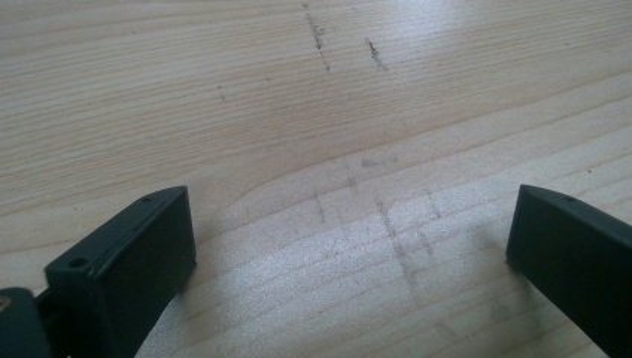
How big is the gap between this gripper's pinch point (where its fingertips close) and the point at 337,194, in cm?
0.8

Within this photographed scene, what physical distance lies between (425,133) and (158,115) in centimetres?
9.9

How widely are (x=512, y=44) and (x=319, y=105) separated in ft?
0.286

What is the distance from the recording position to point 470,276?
9.5cm

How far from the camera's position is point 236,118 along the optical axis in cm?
12.0

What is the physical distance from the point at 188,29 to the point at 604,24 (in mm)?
181

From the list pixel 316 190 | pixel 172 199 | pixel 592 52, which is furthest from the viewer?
pixel 592 52

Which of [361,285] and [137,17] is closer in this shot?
[361,285]

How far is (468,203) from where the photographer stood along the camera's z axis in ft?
0.344

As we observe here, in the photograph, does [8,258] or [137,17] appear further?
[137,17]

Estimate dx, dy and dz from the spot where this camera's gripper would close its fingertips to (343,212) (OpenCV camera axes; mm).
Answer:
(-1, 3, -10)

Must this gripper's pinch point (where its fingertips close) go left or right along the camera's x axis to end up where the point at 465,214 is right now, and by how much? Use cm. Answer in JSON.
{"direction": "right", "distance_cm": 3.8}

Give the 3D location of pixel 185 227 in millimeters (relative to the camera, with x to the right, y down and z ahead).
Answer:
(-34, 12, 83)

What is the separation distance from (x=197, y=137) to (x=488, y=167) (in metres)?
0.102

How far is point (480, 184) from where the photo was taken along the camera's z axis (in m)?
0.108

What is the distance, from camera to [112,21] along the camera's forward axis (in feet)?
0.468

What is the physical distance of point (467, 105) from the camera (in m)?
0.122

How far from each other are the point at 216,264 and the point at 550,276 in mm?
86

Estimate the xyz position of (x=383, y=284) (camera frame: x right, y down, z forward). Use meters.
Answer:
(0.019, 0.031, 0.094)

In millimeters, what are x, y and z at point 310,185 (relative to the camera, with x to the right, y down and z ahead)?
(-2, 2, 108)

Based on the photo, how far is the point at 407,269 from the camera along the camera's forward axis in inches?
3.78

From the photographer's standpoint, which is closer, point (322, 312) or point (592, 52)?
point (322, 312)

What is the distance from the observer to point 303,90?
0.412ft

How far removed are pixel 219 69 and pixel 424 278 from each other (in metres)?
0.108

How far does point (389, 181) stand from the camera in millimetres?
108

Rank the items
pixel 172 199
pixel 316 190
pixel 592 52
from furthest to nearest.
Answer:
1. pixel 592 52
2. pixel 316 190
3. pixel 172 199

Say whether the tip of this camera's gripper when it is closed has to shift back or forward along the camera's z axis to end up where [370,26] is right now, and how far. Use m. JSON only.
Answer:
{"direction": "forward", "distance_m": 0.027}
